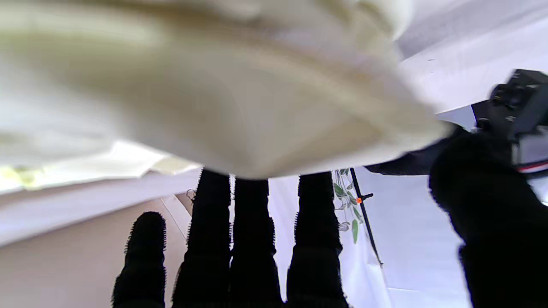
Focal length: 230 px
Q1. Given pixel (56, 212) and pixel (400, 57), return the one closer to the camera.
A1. pixel (400, 57)

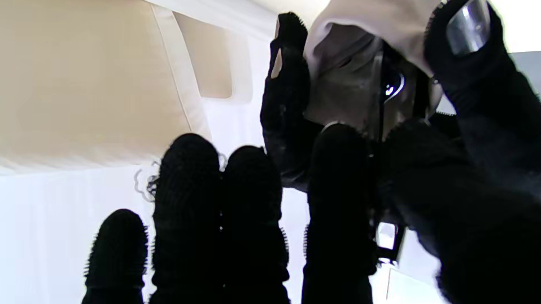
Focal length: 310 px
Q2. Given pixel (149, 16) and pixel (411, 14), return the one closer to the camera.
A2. pixel (411, 14)

